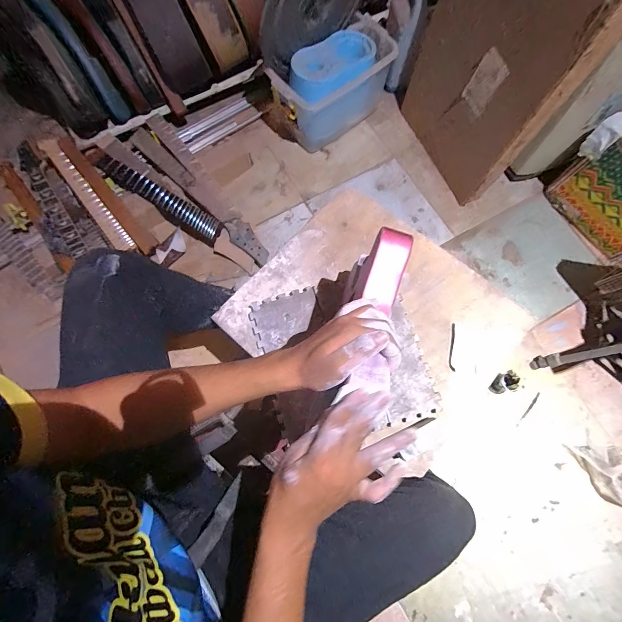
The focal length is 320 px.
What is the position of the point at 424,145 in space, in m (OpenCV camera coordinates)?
(0.419, -0.611, 1.213)

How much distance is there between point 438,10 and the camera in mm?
982

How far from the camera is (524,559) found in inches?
35.08

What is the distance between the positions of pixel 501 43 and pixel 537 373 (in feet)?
3.063

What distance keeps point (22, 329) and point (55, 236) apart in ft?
1.101

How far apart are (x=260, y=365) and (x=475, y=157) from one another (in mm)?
1052

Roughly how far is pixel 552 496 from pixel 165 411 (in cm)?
112.7

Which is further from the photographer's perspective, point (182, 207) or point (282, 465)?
point (182, 207)

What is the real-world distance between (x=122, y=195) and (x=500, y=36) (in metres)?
1.215

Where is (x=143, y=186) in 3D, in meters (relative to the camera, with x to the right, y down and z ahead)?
(-0.564, -0.415, 1.093)

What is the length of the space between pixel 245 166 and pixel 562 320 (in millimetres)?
1200

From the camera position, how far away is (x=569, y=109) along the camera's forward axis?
93.4cm

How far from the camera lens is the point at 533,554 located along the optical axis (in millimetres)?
891

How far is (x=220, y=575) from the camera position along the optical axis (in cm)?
39.7

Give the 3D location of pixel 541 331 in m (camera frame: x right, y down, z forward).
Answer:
(0.758, 0.067, 1.068)

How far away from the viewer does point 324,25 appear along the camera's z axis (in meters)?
1.076

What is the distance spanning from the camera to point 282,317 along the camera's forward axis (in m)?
0.653

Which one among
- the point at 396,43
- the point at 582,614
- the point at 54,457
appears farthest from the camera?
the point at 396,43

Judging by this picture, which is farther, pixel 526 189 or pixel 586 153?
pixel 526 189

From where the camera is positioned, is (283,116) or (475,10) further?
(283,116)

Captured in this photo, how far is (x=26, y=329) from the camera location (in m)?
1.064

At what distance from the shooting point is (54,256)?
1.021m

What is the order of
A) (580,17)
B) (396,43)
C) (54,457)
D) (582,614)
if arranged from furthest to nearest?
(396,43), (582,614), (580,17), (54,457)
